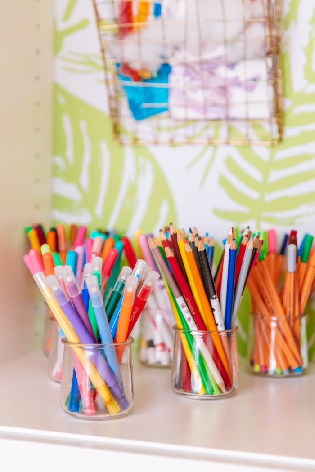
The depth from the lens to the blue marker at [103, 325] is 0.744 meters.
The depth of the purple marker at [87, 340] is 0.754 meters.
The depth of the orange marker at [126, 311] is 0.747 meters.
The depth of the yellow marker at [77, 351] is 0.754 meters.
